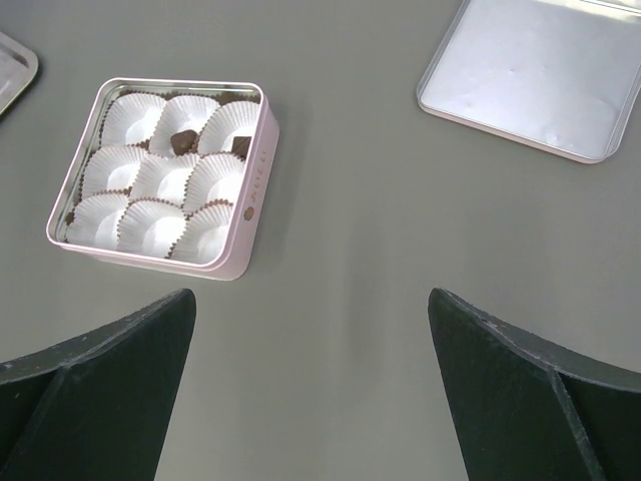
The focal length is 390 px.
For someone standing behind the camera and facing the same way, is the brown chocolate at <183, 140> to their left or right of the lid at <539, 74>?
Left
If an outpainting tool extended the scene outward past the lid at <539, 74>, away from the brown chocolate at <183, 140>, which border would grow, left or right?
Right
